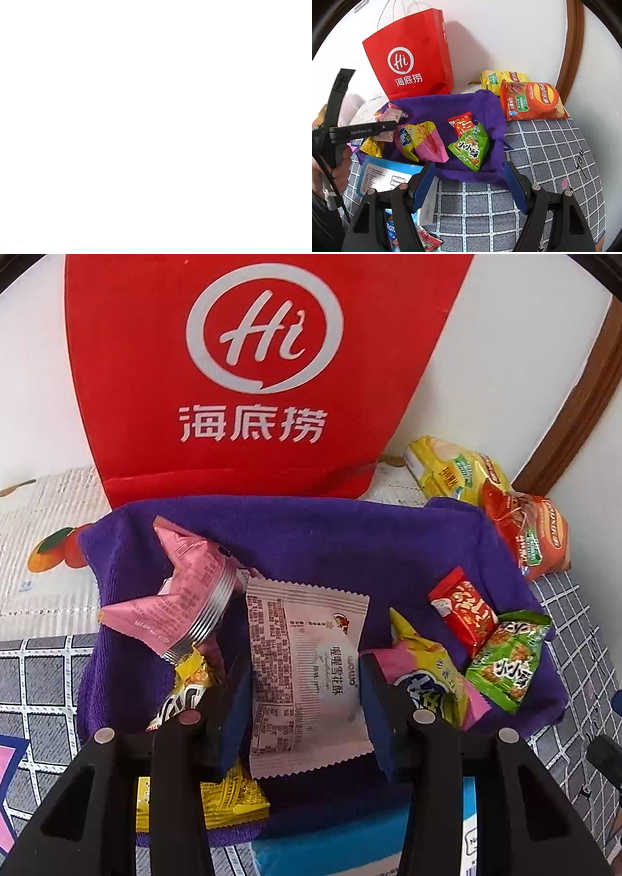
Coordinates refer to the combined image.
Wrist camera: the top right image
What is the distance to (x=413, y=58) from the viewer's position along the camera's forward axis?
0.769 feet

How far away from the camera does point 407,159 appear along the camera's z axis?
0.223m

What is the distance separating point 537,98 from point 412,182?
0.990 ft

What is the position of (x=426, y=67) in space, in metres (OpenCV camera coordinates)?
(-0.110, -0.165, 0.260)

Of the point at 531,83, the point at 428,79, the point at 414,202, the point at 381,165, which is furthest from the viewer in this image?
the point at 428,79

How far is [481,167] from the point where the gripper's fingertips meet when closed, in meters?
0.079

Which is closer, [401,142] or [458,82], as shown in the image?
[401,142]

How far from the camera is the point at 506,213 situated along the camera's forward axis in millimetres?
153

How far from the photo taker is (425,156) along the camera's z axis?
0.644ft

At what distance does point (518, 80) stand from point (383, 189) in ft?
1.374

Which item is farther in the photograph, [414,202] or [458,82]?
[458,82]

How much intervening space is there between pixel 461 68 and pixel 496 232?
1.525 ft

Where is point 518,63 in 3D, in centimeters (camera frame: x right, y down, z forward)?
(18.3, -25.6, 36.3)

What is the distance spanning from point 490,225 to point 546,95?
1.022 feet

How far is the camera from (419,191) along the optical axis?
0.073 meters

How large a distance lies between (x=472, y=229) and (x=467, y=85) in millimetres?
408

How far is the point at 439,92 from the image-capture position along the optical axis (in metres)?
0.327

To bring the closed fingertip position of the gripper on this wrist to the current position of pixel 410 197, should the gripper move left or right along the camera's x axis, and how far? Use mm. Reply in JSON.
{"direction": "left", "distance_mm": 41}

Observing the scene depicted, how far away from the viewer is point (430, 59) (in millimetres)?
245

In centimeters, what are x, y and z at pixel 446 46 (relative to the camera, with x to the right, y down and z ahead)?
(-6.7, -25.4, 28.4)

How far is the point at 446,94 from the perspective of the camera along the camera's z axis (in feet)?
1.003

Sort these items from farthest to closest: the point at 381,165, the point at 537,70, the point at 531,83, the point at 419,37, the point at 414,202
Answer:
the point at 537,70 → the point at 531,83 → the point at 419,37 → the point at 381,165 → the point at 414,202

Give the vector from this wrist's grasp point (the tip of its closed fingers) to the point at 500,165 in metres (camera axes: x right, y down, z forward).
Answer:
(0.046, 0.015, 0.044)

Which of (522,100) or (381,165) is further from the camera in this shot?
(522,100)

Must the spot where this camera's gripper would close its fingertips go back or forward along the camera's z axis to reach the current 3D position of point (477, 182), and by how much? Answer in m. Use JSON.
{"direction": "forward", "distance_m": 0.053}

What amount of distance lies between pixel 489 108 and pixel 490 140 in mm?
88

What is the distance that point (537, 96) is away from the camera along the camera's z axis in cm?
25.4
